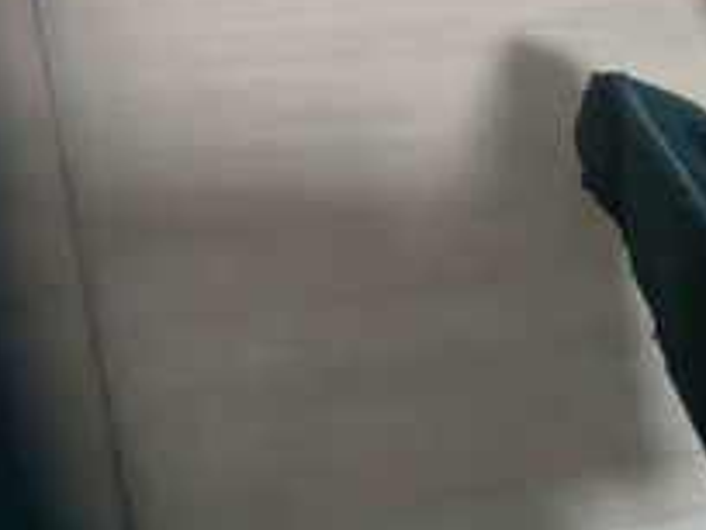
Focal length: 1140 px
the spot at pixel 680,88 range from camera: 15.6 cm
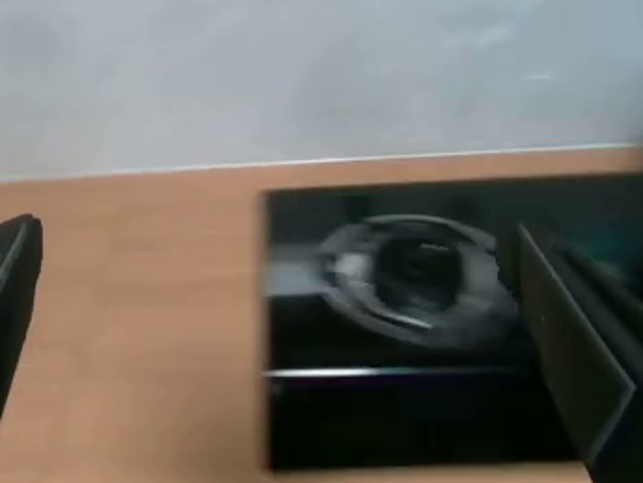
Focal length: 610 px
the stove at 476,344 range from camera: 60.3 cm
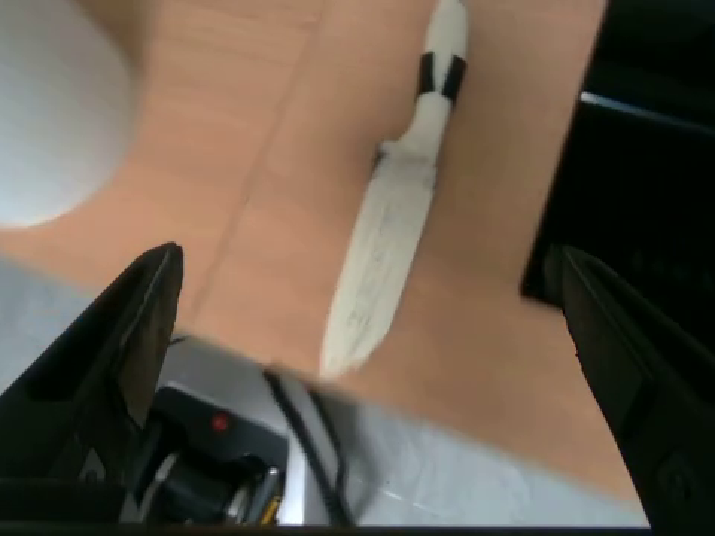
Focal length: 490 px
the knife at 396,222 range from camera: 31.2 cm
